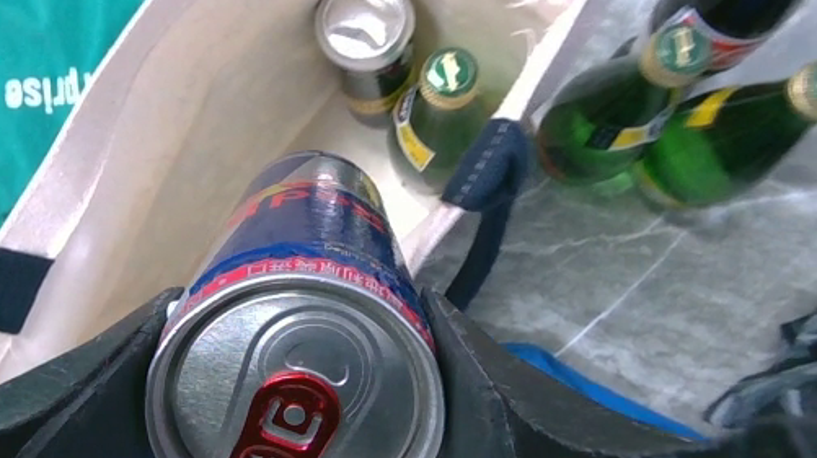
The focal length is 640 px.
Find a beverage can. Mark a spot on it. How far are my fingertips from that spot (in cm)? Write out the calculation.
Where the fingertips would meet: at (300, 304), depth ≈ 14.9 cm
Beverage can: at (295, 411), depth ≈ 10.8 cm
Ahead = object depth - fingertip depth = 10.8 - 14.9 = -4.1 cm
Right of the fingertips ≈ 0.1 cm
Down from the fingertips ≈ 1.3 cm
Straight-line distance = √(ahead² + right² + down²) = √((-4.1)² + 0.1² + 1.3²) = 4.3 cm
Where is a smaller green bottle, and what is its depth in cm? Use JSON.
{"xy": [439, 114], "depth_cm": 34.6}
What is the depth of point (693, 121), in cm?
37.2
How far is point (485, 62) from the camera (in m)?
0.385
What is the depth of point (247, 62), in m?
0.376
